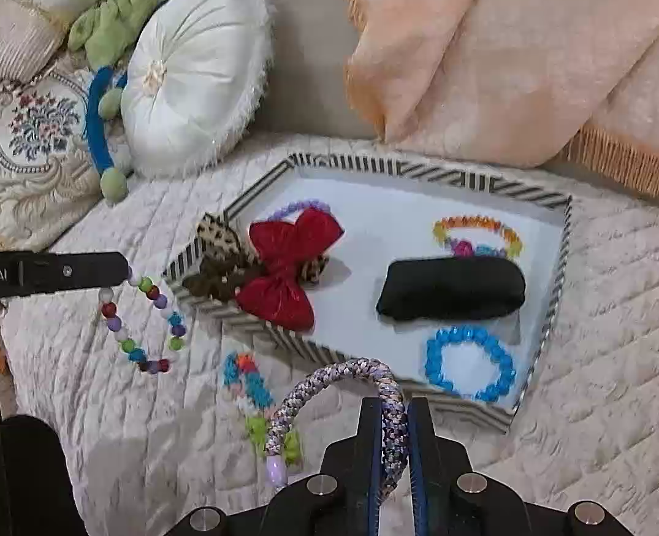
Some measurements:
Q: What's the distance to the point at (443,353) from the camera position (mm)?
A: Roughly 248 mm.
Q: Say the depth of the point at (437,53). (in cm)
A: Roughly 38.0 cm.
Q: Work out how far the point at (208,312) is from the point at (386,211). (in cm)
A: approx 20.0 cm
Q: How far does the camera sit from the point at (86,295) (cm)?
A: Its depth is about 43.2 cm.
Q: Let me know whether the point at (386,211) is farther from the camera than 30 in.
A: no
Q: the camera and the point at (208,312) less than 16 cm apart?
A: no
